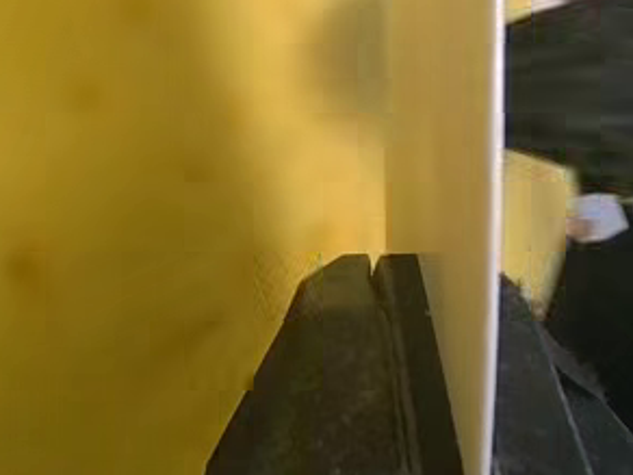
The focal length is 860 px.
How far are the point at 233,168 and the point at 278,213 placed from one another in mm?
16

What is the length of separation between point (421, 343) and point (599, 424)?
0.62 inches

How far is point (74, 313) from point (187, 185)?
0.100 feet

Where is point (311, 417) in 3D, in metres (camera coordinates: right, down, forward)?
(0.000, 0.014, 0.067)

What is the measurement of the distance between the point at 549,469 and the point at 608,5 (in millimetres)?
115

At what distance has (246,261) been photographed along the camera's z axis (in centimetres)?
13.5

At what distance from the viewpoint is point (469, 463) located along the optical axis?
6.1cm

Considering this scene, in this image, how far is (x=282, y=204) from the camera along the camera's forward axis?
0.490ft

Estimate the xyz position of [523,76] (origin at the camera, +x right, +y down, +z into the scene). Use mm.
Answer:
(35, -27, 146)

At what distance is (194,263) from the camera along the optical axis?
12.1 cm

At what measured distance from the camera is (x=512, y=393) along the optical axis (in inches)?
2.61

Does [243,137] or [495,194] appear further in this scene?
[243,137]

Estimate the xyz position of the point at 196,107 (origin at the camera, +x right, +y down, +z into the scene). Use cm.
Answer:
(-1.8, -1.9, 12.7)

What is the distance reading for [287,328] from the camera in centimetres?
7.9

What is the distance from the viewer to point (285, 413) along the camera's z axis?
6.8 centimetres

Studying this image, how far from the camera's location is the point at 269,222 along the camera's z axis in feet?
0.474

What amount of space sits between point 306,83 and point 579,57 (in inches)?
1.95

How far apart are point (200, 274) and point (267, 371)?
5.1 cm

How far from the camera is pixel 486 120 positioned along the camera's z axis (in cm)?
6.0

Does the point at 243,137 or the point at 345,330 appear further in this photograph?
the point at 243,137
